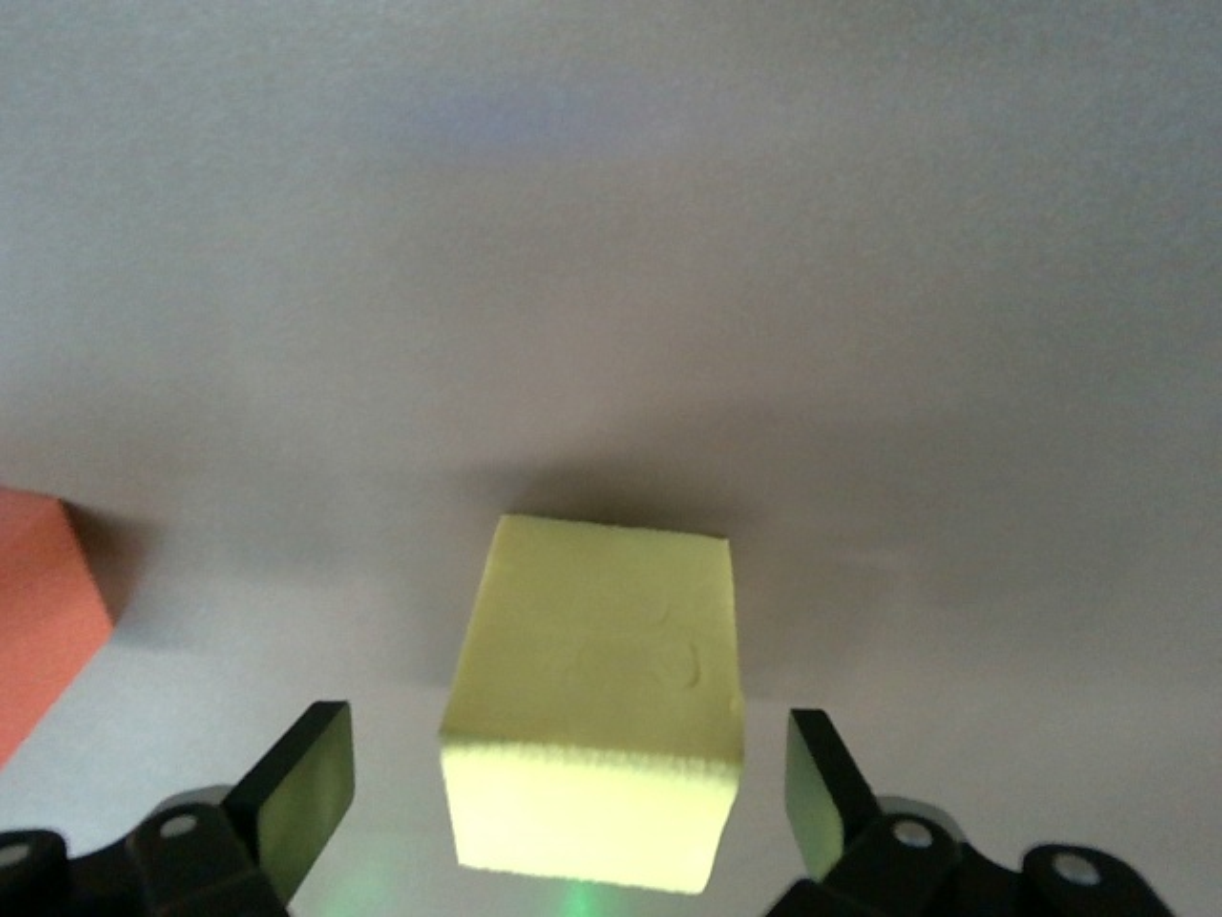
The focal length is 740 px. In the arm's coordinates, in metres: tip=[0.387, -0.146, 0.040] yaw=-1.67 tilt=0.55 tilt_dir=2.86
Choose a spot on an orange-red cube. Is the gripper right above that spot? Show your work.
Orange-red cube: pixel (39, 614)
Where the gripper would land: (570, 746)
Gap right in the picture ~ -0.155 m
Gap up in the picture ~ -0.004 m
Picture right, in the arm's axes = (cos(yaw), sin(yaw)) = (cos(-1.67), sin(-1.67)) = (-0.099, -0.995)
Picture up, in the arm's axes = (-sin(yaw), cos(yaw)) = (0.995, -0.099)
Move = gap right * picture right + gap up * picture up = -0.155 * (-0.099, -0.995) + (-0.004) * (0.995, -0.099) = (0.011, 0.155) m
New position = tip + move = (0.387, -0.146) + (0.011, 0.155) = (0.398, 0.009) m
Distance to move = sqrt(0.011**2 + 0.155**2) = 0.155 m
Lined up (within 0.02 m)? 0.155 >= 0.02, so no
